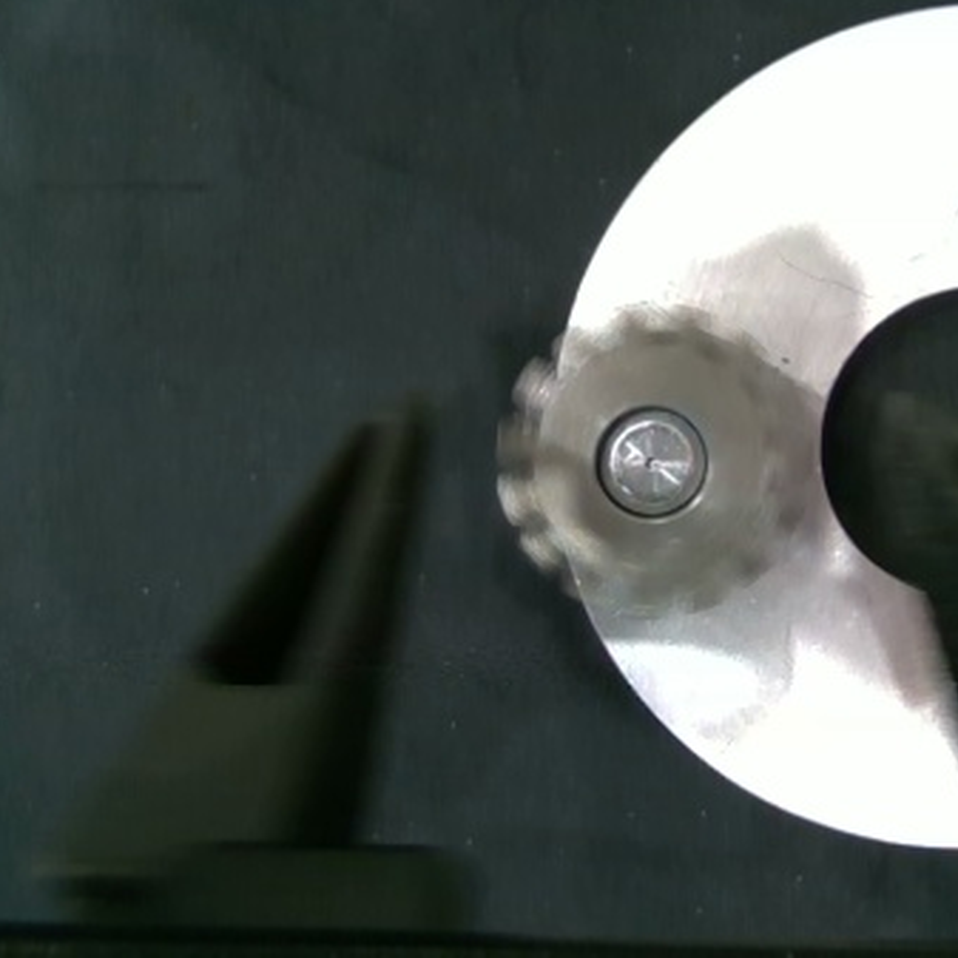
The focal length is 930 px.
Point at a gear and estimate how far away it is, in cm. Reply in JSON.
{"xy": [655, 555], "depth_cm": 12.4}
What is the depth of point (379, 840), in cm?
16.0
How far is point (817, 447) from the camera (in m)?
0.148
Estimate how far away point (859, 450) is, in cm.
15.3
